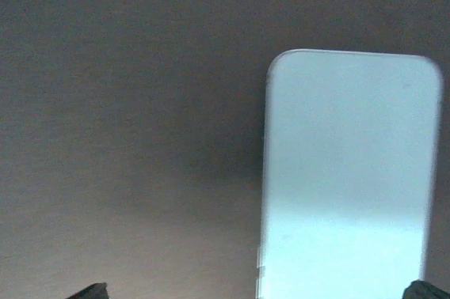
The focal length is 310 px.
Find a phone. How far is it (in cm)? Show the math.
Position in the image: (352, 118)
Endpoints: (262, 213), (428, 221)
Apparent size = √((428 - 262)² + (221 - 213)²) = 166 px
True size ≈ 7.5 cm
Depth = focal length × true size / apparent size = 310 × 7.5 / 166 = 14.0 cm
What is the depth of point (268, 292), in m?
0.138
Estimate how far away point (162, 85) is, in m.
0.129
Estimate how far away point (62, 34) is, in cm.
12.4
